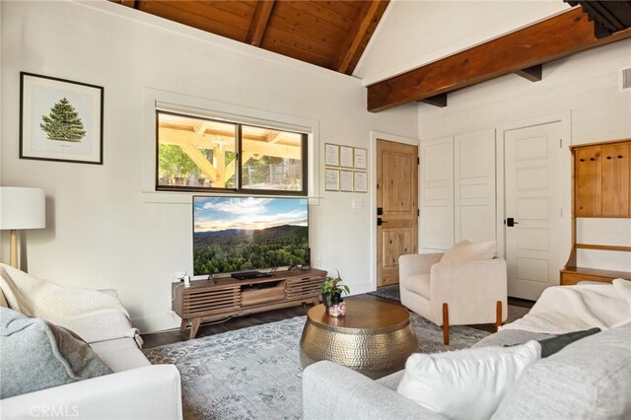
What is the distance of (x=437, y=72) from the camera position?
404 centimetres

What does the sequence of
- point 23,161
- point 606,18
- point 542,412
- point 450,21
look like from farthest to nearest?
point 450,21 → point 23,161 → point 606,18 → point 542,412

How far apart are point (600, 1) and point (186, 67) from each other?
3.16m

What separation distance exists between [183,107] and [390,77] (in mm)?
2501

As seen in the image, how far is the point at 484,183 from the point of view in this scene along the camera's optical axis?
4.77 metres

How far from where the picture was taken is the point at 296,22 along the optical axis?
13.6ft

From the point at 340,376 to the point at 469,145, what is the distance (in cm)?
459

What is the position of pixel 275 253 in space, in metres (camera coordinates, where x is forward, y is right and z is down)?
(3.75, -0.41, 0.45)

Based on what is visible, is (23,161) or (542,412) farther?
(23,161)

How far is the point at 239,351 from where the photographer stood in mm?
2705

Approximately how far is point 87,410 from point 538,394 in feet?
3.76

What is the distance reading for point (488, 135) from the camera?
186 inches

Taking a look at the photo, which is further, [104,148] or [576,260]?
[576,260]

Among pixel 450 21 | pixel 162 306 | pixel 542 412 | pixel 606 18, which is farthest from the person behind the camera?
pixel 450 21

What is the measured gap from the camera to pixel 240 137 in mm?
3896

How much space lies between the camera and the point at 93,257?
2965mm

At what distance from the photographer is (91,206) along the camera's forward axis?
9.76 feet

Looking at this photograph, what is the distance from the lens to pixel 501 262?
294 centimetres

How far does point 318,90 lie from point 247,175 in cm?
141

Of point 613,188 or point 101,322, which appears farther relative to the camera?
point 613,188

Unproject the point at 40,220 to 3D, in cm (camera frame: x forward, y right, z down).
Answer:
(246, -186, 7)

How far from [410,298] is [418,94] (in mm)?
2361

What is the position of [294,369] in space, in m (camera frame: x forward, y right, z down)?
(2.39, -0.14, 1.05)
